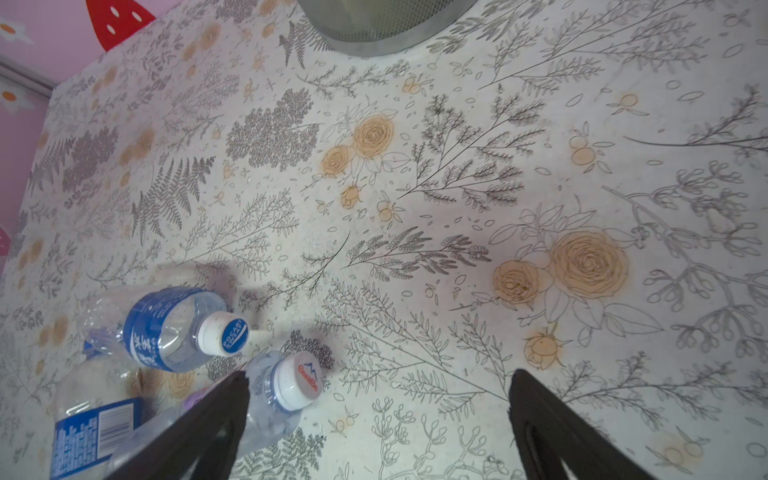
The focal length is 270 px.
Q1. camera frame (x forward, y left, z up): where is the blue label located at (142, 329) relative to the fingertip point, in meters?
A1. 0.113, 0.184, -0.017

